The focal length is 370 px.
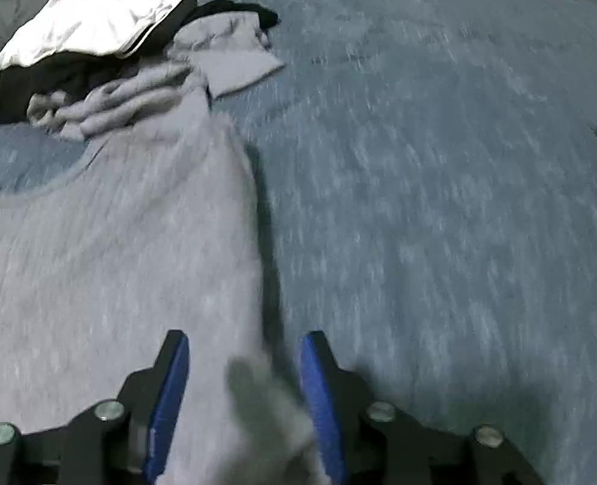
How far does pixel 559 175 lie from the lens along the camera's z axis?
20.8cm

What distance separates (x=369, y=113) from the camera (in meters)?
0.270

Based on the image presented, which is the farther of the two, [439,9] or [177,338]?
[439,9]

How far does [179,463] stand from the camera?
0.418ft

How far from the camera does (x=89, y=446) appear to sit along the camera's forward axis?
0.058 metres

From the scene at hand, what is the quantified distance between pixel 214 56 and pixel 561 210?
0.331 m

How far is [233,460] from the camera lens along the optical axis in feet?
0.404

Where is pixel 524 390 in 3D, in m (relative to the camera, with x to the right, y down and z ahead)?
(0.110, 0.068, 0.142)

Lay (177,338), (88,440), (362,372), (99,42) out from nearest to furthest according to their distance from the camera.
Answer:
(88,440)
(177,338)
(362,372)
(99,42)

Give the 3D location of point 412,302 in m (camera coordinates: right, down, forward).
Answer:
(0.058, 0.030, 0.178)

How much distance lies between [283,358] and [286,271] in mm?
49

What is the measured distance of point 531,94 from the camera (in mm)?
260

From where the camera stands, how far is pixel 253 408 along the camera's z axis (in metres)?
0.133

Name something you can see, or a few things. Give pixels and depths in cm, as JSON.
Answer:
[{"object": "white garment", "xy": [95, 15], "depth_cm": 31.8}, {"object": "blue speckled cover", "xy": [457, 196], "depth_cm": 21.2}, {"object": "sweater", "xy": [65, 268], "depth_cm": 20.5}]

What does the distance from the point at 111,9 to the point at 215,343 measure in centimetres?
40.2

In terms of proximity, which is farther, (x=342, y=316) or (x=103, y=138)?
(x=103, y=138)

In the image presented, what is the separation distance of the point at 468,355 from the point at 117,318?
181 mm

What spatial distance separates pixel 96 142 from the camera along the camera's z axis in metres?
0.274
